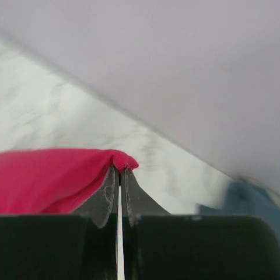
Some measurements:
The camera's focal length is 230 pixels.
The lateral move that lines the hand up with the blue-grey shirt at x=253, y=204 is eleven inches right.
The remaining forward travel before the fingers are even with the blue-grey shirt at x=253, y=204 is five inches.
